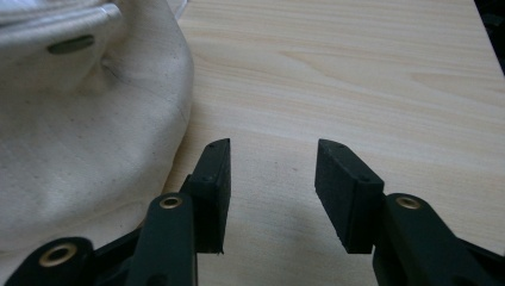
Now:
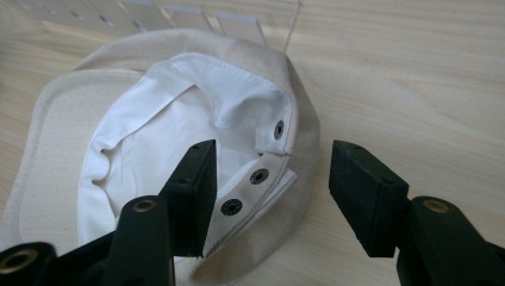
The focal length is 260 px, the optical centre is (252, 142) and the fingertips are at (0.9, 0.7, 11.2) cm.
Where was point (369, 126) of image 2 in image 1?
[258, 89]
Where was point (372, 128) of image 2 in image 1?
[261, 90]
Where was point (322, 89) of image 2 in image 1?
[206, 60]
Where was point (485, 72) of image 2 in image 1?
[355, 45]
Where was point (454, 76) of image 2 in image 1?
[331, 48]
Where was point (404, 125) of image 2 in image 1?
[293, 86]
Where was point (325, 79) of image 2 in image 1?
[210, 52]
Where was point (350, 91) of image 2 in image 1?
[236, 60]
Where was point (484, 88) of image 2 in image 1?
[358, 56]
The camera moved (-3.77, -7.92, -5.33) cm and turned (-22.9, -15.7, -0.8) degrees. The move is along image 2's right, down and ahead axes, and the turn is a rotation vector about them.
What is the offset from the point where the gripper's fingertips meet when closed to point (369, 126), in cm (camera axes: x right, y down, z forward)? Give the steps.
In image 1: (258, 89)
Lens distortion: small
Without the rotation = (258, 89) rotated by (22.9, 15.7, 0.8) degrees = (343, -43)
Parallax in y = -43 - 126 = -169 px
Pixels from centre = -43 - 142 = -185 px
Depth = (focal length × move down - pixels from centre × move ahead) / parallax = (260 × (-7.92) - (-185) × (-5.33)) / (-169) = (-2059.2 - 986.05) / (-169) = -3045.25 / (-169) = 18.0 cm
Right of the camera = (x - centre x) × depth / focal length = (369 - 252) × 18.0 / 260 = 8.1 cm
Down from the camera = (y - centre y) × depth / focal length = (126 - 142) × 18.0 / 260 = -1.1 cm
From the fingertips = (right, down, depth) - fingertips = (8.1, -1.1, 18.0) - (0.9, 0.7, 11.2) = (7.2, -1.8, 6.8) cm
Between the fingers? no
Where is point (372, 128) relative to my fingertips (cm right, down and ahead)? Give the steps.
In image 1: (261, 90)
Lens distortion: small
Without the rotation = (261, 90) rotated by (22.9, 15.7, 0.8) degrees = (347, -42)
Parallax in y = -42 - 128 = -170 px
Pixels from centre = -42 - 142 = -184 px
Depth = (focal length × move down - pixels from centre × move ahead) / parallax = (260 × (-7.92) - (-184) × (-5.33)) / (-170) = (-2059.2 - 980.72) / (-170) = -3039.92 / (-170) = 17.9 cm
Right of the camera = (x - centre x) × depth / focal length = (372 - 252) × 17.9 / 260 = 8.3 cm
Down from the camera = (y - centre y) × depth / focal length = (128 - 142) × 17.9 / 260 = -1.0 cm
From the fingertips = (right, down, depth) - fingertips = (8.3, -1.0, 17.9) - (0.9, 0.7, 11.2) = (7.4, -1.7, 6.7) cm
Between the fingers? no
